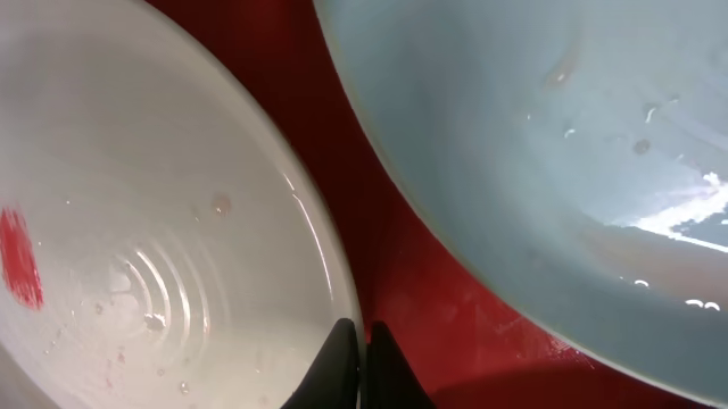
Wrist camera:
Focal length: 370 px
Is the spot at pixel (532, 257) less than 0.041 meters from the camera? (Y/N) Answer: N.
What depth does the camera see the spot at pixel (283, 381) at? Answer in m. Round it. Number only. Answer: 0.11
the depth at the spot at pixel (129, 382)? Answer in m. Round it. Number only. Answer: 0.13
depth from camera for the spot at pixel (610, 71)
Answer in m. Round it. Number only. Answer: 0.07
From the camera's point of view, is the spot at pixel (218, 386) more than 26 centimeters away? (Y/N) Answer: N.
